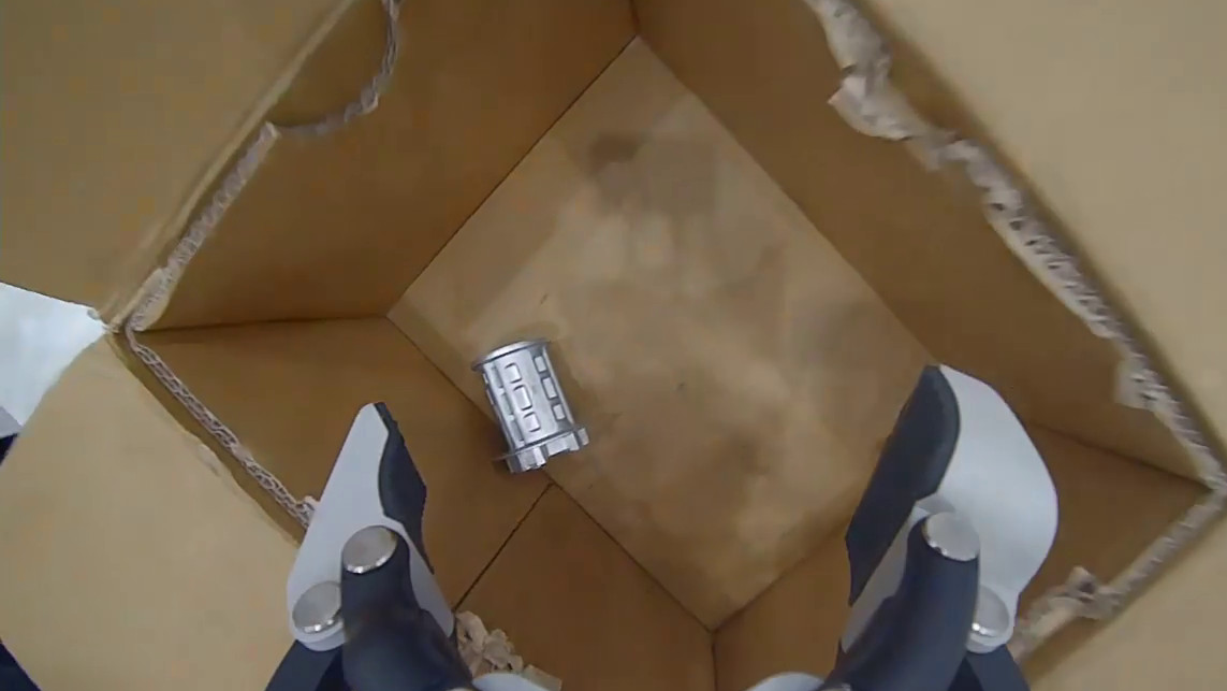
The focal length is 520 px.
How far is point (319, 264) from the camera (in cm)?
22.4
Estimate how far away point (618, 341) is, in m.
0.309
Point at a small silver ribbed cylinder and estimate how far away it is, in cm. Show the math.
Location: (530, 407)
Opposite edges: (502, 346), (551, 459)
Span in pixels = sqrt((551 - 502)**2 + (459 - 346)**2) = 123 px
Actual span ~ 6.7 cm
Distance from the camera = focal length * actual span / span in pixels = 520 * 6.7 / 123 = 28.3 cm
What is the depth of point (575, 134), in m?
0.293
